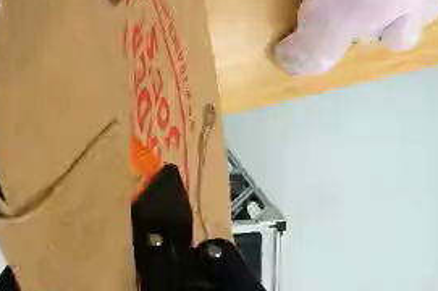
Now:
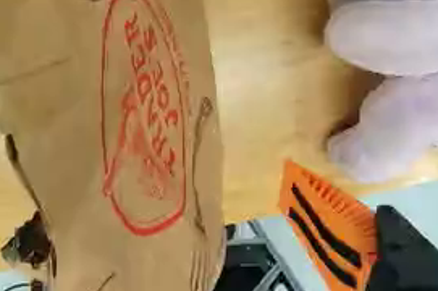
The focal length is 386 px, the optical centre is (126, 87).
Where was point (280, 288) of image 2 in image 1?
[251, 204]
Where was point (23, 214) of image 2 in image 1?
hidden
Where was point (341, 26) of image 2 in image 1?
out of view
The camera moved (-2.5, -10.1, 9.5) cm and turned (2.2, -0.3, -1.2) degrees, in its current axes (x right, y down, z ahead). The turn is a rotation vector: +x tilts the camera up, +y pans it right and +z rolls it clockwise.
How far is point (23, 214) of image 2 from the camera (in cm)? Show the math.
Same point in image 1: hidden, so can't triangulate
Estimated depth ≈ 50.0 cm
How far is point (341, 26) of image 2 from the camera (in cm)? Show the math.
Same point in image 1: out of view, so can't triangulate
Estimated depth ≈ 38.5 cm
